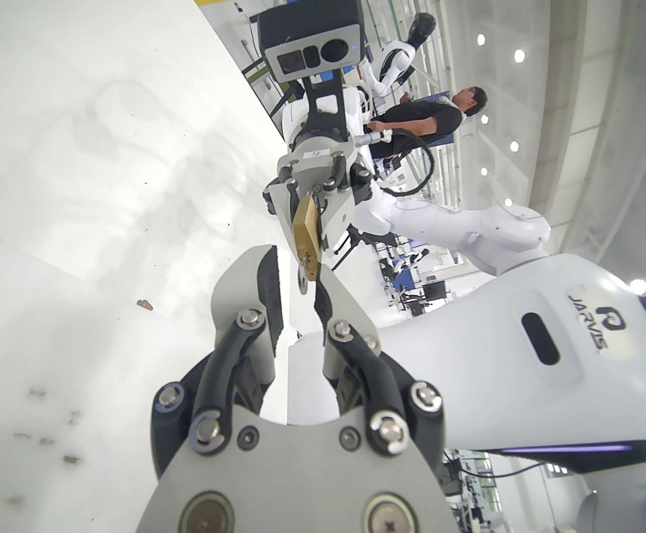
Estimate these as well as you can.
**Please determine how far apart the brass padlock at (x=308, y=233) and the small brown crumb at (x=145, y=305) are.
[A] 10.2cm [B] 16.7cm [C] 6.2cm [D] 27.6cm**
[B] 16.7cm

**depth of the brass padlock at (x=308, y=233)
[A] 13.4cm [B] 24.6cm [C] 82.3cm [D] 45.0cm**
[A] 13.4cm

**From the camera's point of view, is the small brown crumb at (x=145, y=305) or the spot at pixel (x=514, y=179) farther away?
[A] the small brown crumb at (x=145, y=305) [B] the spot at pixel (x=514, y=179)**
[B] the spot at pixel (x=514, y=179)

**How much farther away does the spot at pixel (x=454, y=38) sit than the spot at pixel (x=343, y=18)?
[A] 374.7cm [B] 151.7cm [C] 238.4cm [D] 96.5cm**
[A] 374.7cm

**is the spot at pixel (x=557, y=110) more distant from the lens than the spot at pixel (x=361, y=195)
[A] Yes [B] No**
[A] Yes

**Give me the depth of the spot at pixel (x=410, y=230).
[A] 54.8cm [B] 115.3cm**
[A] 54.8cm

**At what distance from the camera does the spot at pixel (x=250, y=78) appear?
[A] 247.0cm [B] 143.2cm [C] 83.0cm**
[B] 143.2cm

